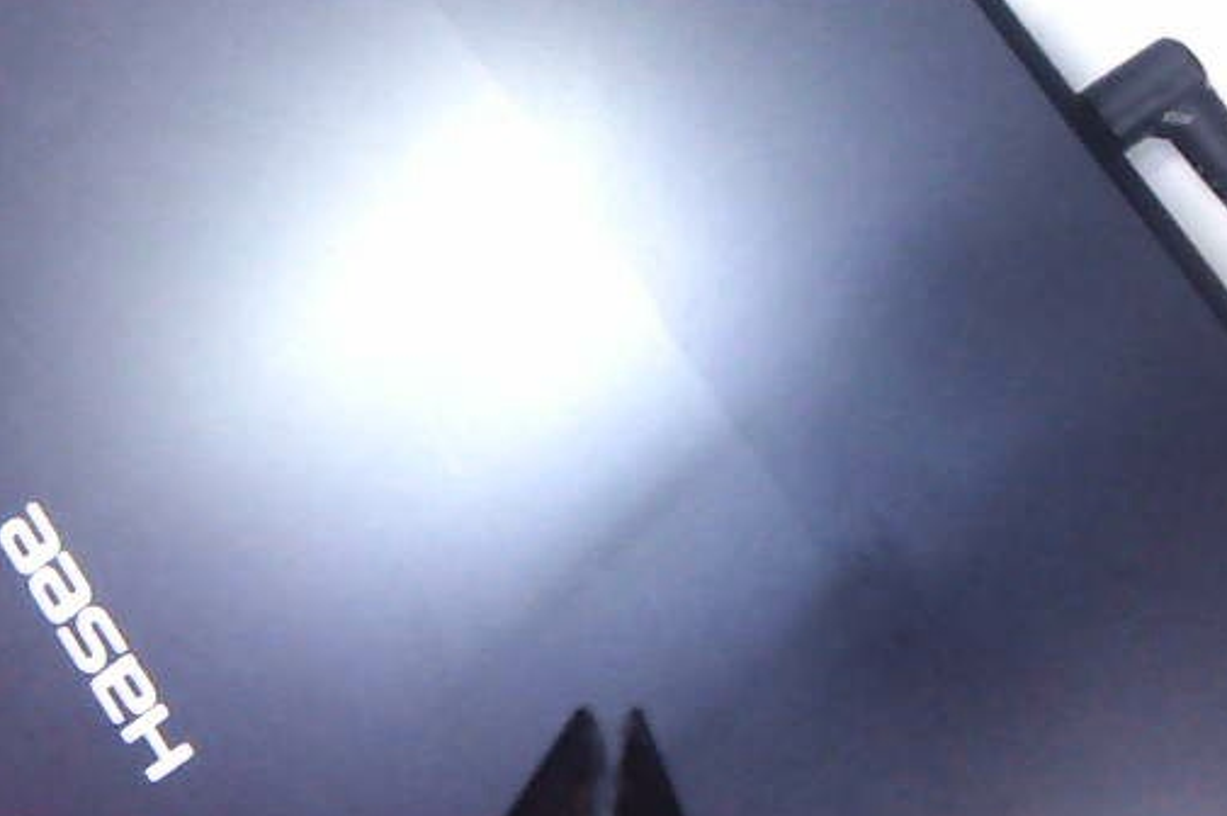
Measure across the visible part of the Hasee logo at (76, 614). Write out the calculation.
Physical size: about 4.9 cm
Opposite edges: (15, 518), (175, 771)
Size in pixels = sqrt((175 - 15)^2 + (771 - 518)^2) = 299 px
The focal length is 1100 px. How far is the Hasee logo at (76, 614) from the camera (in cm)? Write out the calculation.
Depth = focal length * physical size / size in pixels = 1100 * 4.9 / 299 = 18.0 cm
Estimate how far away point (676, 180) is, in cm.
16.3
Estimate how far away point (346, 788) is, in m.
0.171
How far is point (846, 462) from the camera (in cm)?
15.8
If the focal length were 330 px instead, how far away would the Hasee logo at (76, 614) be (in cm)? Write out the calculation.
Depth = focal length * physical size / size in pixels = 330 * 4.9 / 299 = 5.4 cm
